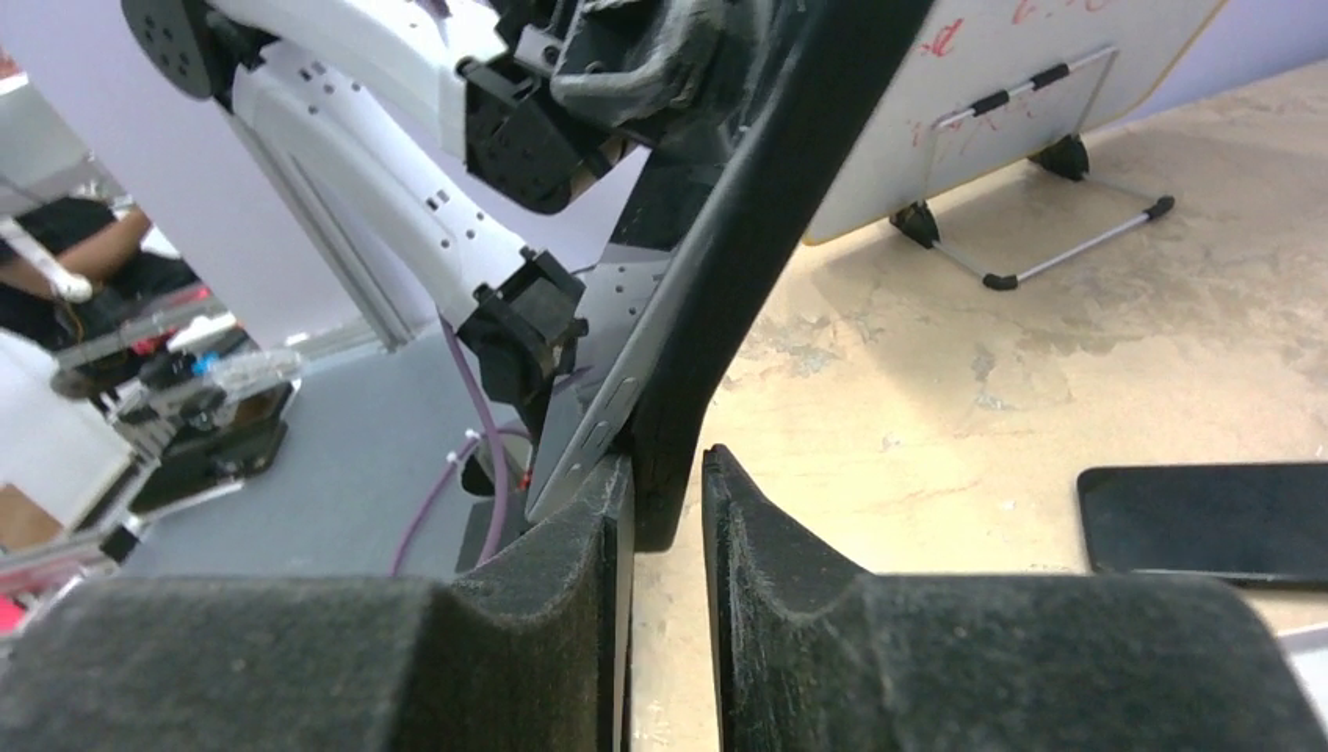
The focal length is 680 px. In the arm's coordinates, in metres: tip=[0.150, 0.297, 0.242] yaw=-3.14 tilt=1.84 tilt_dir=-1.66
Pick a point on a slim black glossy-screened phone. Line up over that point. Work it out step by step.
Slim black glossy-screened phone: at (1219, 520)
Where the gripper would land: below the picture
Error right in the picture ≈ 0.201 m
Error up in the picture ≈ 0.115 m
Picture right, in the arm's axes = (cos(yaw), sin(yaw)) = (cos(-3.14), sin(-3.14)) = (-1.000, -0.002)
Picture up, in the arm's axes = (-sin(yaw), cos(yaw)) = (0.002, -1.000)
Move = error right * picture right + error up * picture up = 0.201 * (-1.000, -0.002) + 0.115 * (0.002, -1.000) = (-0.201, -0.115) m
New position = tip + move = (0.150, 0.297) + (-0.201, -0.115) = (-0.051, 0.182) m
Length of the move = sqrt((-0.201)^2 + (-0.115)^2) = 0.232 m
Already lined up (within 0.02 m)? 0.232 >= 0.02, so no
